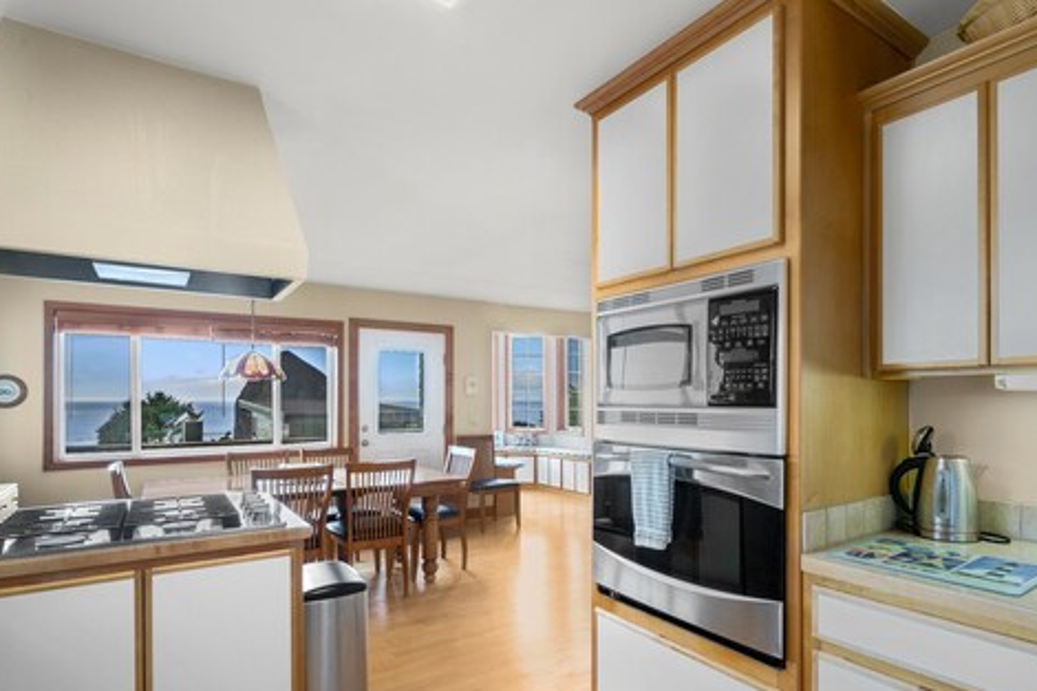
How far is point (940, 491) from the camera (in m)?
1.730
